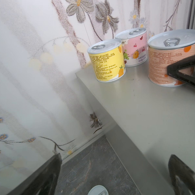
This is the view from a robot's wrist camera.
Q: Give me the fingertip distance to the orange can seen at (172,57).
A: 144 mm.
